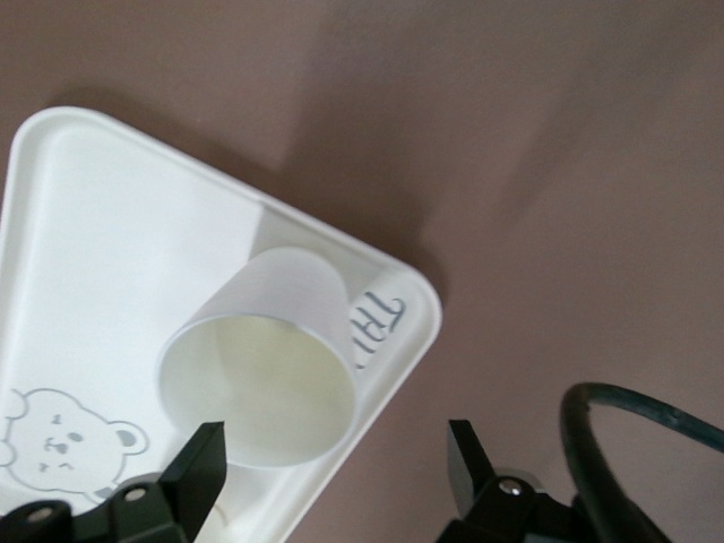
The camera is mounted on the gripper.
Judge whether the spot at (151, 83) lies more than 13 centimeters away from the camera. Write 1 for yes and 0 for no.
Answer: 1
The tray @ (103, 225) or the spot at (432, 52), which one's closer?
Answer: spot at (432, 52)
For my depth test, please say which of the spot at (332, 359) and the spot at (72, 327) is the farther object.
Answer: spot at (72, 327)
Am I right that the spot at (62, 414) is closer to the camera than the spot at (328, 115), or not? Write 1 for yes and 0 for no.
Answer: 0
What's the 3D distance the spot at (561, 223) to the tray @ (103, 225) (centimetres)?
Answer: 23.3
